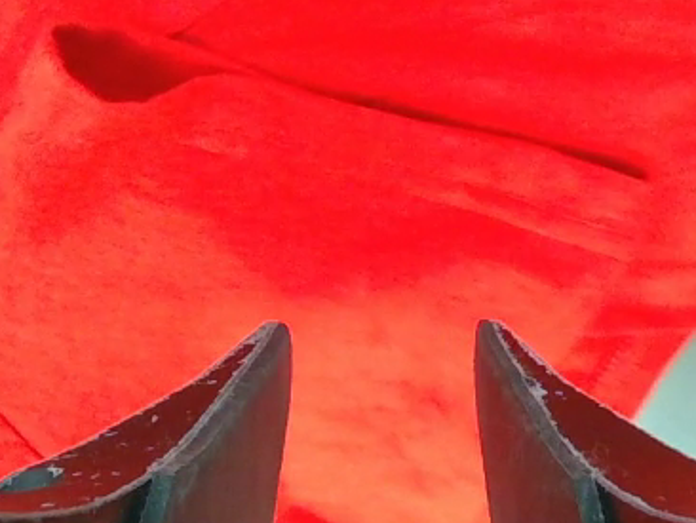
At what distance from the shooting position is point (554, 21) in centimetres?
18.9

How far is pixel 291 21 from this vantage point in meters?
0.181

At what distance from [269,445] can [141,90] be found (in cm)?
9.2

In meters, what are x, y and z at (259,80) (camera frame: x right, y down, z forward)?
(-0.021, -0.044, 0.180)

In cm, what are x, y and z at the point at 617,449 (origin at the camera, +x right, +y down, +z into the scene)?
(3.0, 2.1, 8.2)

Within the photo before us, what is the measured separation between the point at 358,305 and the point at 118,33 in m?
0.092

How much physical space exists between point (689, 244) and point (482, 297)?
65 mm

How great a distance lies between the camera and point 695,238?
0.213 m

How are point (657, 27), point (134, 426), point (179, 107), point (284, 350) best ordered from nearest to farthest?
point (134, 426) < point (284, 350) < point (179, 107) < point (657, 27)

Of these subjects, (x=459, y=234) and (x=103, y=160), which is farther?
(x=459, y=234)

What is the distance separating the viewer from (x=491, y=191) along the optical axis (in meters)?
0.200

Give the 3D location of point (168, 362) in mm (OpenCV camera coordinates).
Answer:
(-48, 27, 207)

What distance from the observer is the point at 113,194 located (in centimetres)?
18.3

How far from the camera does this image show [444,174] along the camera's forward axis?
0.647 ft

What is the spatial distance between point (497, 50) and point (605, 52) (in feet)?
0.100

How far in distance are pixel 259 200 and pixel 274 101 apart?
2.6cm

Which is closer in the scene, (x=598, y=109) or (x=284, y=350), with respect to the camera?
(x=284, y=350)

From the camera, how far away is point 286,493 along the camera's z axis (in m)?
0.225

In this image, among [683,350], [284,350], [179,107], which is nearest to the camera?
[284,350]

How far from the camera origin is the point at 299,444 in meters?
0.219

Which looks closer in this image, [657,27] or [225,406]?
[225,406]

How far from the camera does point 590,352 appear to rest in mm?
227

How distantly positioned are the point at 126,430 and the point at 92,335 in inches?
4.59
